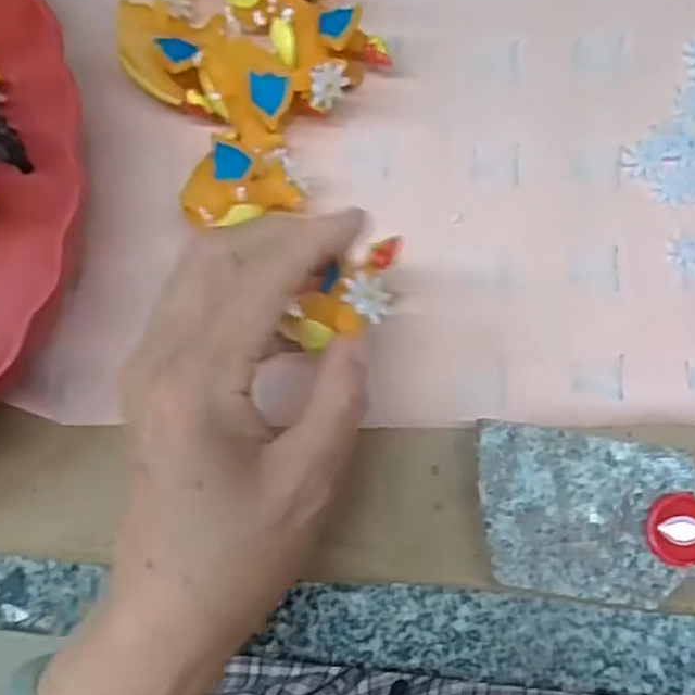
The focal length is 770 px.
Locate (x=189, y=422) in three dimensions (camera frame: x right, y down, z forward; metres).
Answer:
(-0.044, 0.022, 0.223)

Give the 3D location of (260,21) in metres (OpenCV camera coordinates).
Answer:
(-0.032, -0.126, 0.334)

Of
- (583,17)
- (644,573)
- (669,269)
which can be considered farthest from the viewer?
(583,17)

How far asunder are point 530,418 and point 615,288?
62mm

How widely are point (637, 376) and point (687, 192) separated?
0.08 metres

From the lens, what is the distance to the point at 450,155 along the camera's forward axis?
32.7 cm

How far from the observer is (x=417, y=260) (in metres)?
0.32

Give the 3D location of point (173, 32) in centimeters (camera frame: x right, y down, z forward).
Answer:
(-6.5, -11.9, 33.0)

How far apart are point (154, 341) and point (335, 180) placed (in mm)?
120

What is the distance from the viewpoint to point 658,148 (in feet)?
1.01

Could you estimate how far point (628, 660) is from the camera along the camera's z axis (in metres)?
0.28

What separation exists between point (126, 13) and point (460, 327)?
6.86 inches

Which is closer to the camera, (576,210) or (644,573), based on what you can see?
(644,573)

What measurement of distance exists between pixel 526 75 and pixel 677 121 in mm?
64

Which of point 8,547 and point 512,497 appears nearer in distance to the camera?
point 512,497

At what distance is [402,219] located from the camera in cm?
32.1

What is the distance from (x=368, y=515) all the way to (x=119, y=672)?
11.0cm

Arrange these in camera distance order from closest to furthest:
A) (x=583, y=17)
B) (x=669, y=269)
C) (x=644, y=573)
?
(x=644, y=573)
(x=669, y=269)
(x=583, y=17)

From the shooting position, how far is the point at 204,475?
22.2 cm

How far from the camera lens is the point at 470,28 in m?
0.34

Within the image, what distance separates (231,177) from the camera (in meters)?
0.32

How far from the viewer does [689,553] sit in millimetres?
255

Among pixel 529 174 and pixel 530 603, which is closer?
pixel 530 603
